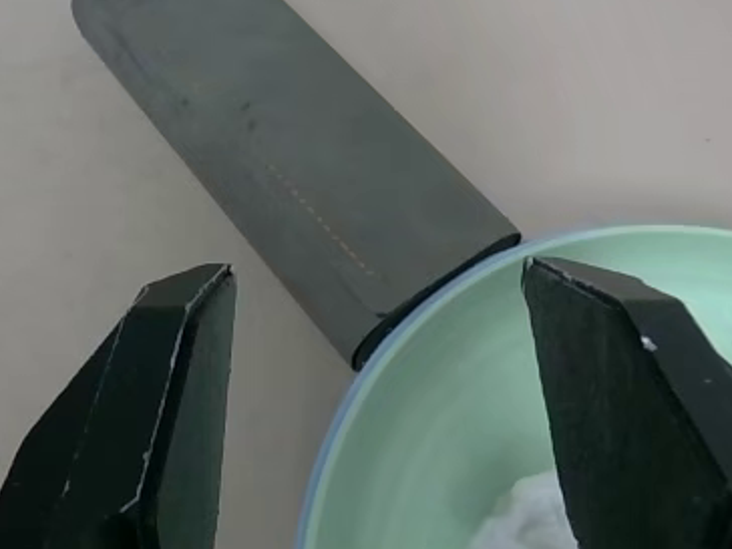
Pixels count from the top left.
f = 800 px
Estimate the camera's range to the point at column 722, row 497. 61mm.
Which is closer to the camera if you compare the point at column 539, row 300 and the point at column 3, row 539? The point at column 3, row 539.
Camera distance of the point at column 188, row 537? 68mm.
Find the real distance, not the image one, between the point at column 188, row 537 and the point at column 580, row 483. 43mm.
